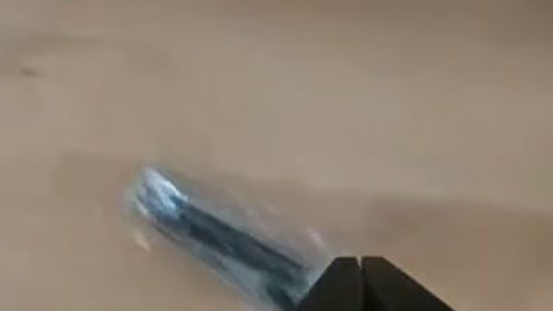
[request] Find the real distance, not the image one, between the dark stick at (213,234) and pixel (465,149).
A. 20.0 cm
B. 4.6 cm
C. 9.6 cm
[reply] C
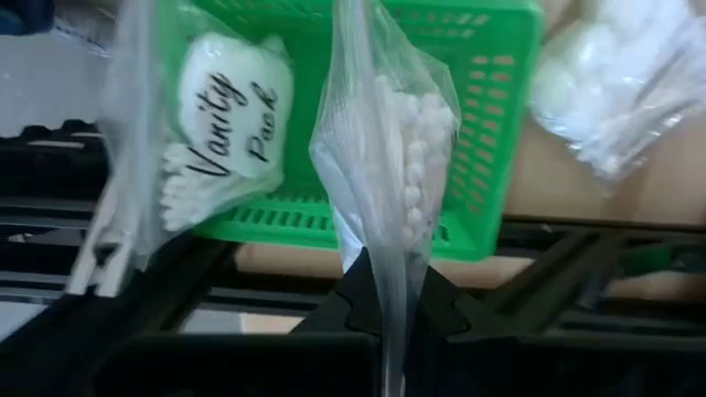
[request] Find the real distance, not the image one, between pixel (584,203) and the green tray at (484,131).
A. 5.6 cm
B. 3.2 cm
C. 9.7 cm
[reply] C
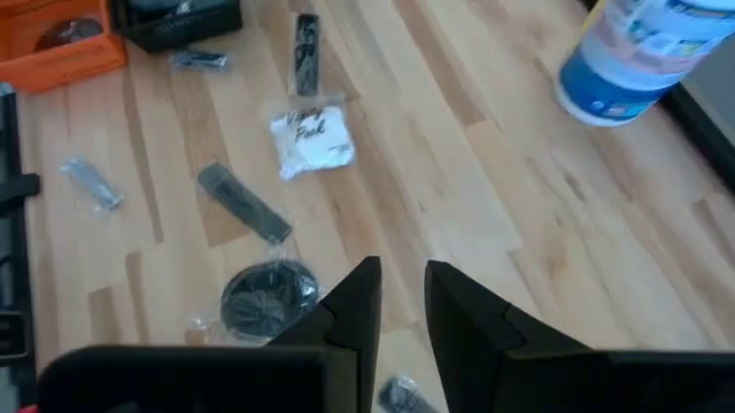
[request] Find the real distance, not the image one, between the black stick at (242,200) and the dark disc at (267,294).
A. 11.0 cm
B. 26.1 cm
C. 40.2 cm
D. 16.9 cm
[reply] A
